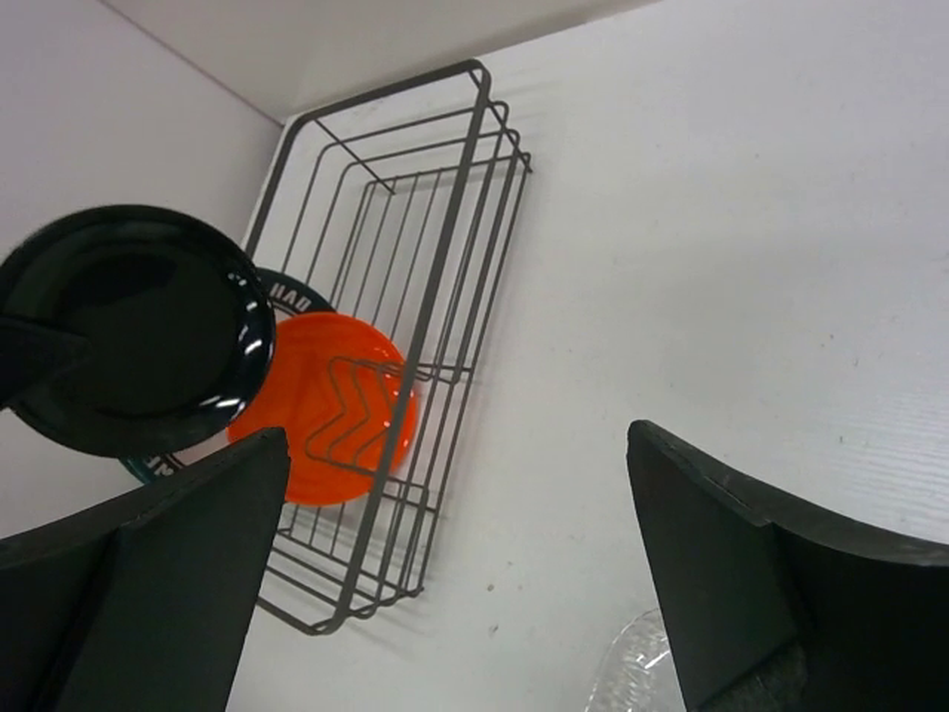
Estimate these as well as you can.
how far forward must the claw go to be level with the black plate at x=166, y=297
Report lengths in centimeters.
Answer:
Looks like 17.7 cm.
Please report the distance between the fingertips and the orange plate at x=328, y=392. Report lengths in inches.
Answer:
Estimated at 13.0 in.
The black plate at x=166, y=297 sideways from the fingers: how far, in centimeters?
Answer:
Roughly 18.3 cm to the left.
